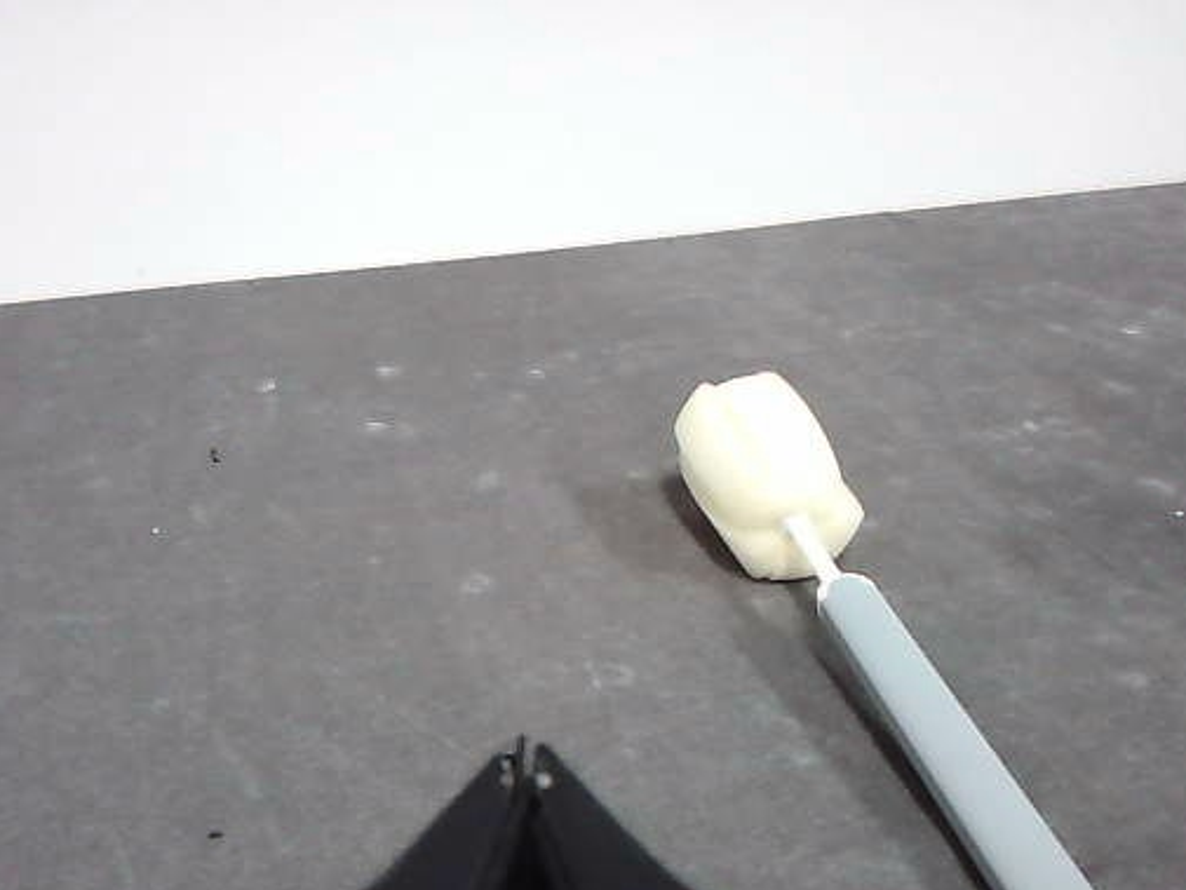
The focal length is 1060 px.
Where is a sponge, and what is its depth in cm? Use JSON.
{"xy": [759, 468], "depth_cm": 37.8}
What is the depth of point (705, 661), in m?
0.352
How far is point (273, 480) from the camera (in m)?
0.473
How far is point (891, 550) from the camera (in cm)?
40.9
